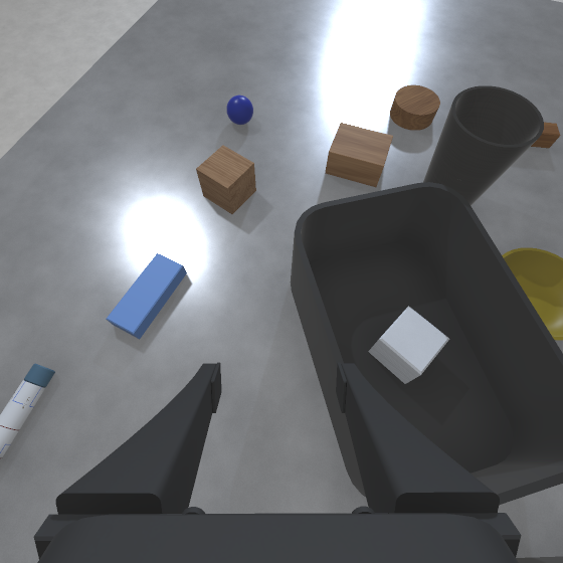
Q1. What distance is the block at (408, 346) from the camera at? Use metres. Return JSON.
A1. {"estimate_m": 0.275}

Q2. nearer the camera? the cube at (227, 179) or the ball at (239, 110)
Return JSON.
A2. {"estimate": "cube"}

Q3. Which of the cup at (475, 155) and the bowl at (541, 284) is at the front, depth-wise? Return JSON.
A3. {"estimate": "cup"}

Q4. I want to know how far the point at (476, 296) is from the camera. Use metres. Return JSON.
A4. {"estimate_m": 0.294}

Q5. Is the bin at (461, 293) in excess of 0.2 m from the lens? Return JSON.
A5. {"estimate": true}

